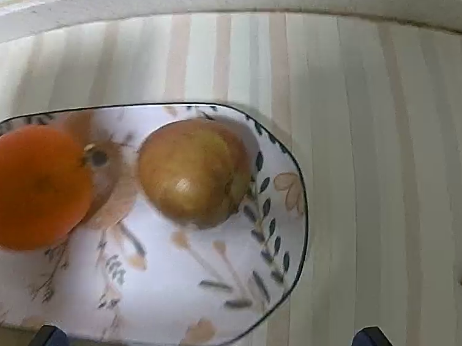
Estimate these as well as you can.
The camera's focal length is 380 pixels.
Q: Quick check: how far is the orange near [32, 179] from the brownish fruit near [192, 165]?
A: around 90mm
Q: Would you mind estimating how wide the brownish fruit near [192, 165] is?
A: around 64mm
